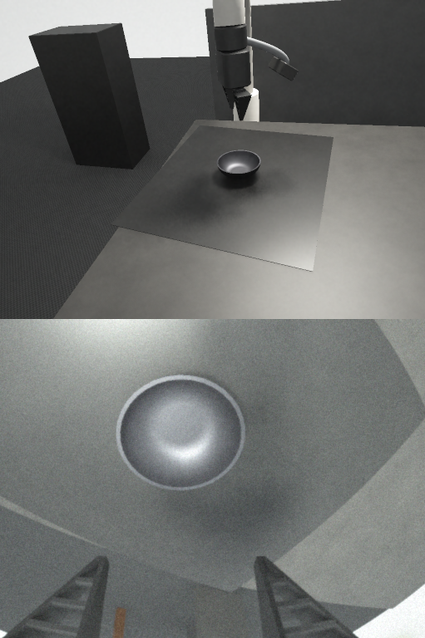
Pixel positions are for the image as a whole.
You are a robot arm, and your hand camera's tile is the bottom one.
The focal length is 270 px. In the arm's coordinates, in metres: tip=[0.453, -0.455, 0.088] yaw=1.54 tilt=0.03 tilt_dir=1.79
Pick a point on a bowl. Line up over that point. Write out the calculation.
Bowl: pixel (180, 432)
Going straight down, the gripper lands at: (177, 421)
Error right in the picture: about 0.002 m
Error up in the picture: about -0.010 m
Picture right, in the arm's axes = (cos(yaw), sin(yaw)) = (cos(1.54), sin(1.54)) = (0.031, 1.000)
Picture up, in the arm's axes = (-sin(yaw), cos(yaw)) = (-1.000, 0.031)
Move = error right * picture right + error up * picture up = 0.002 * (0.031, 1.000) + (-0.010) * (-1.000, 0.031) = (0.010, 0.002) m
Target = tip + move = (0.453, -0.455) + (0.010, 0.002) = (0.463, -0.453) m
Distance to move = sqrt(0.010^2 + 0.002^2) = 0.010 m
Lined up to begin with (within 0.02 m)? 0.010 < 0.02, so yes
